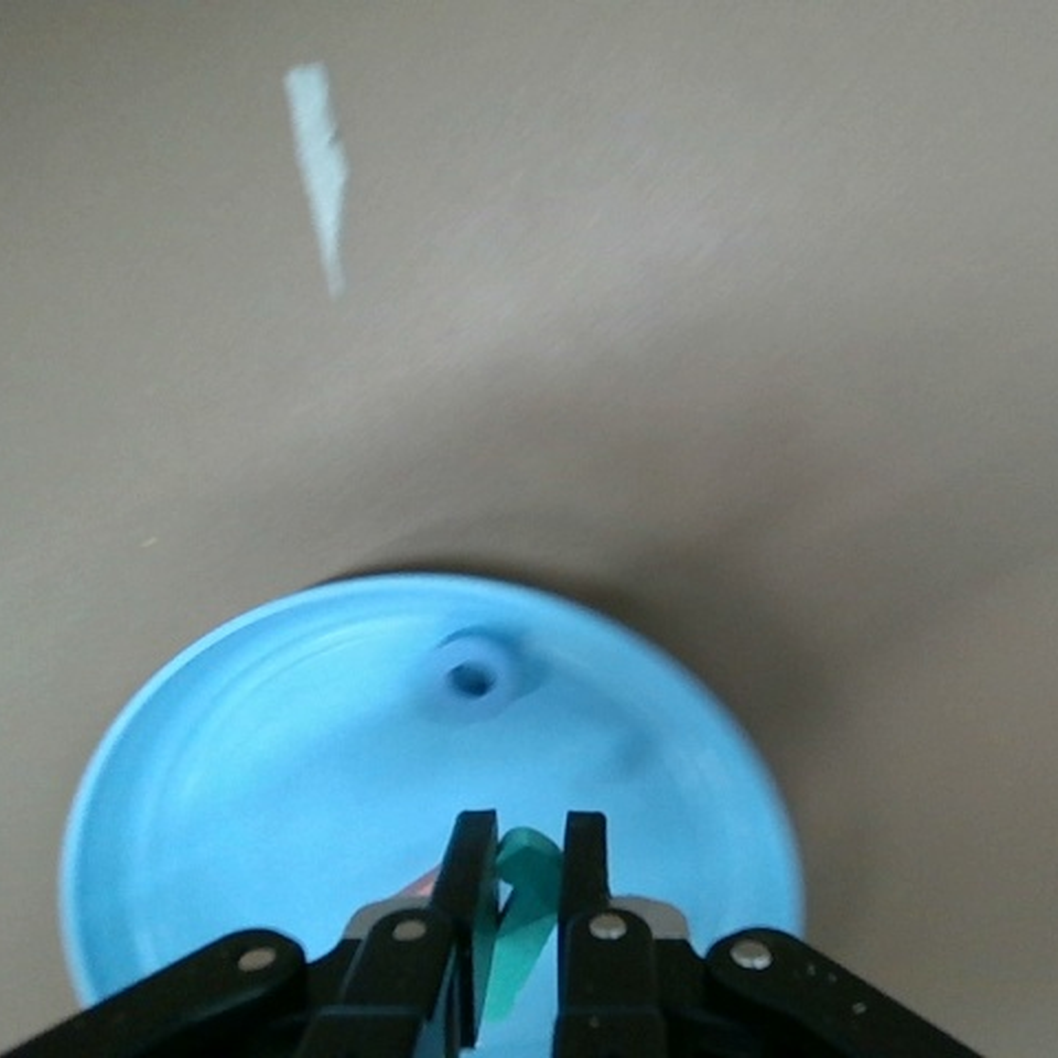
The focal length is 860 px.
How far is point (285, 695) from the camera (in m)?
0.234
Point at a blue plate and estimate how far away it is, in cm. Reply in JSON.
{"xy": [289, 772], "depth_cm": 24.0}
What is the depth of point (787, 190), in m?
0.216
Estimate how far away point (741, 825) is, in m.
0.231
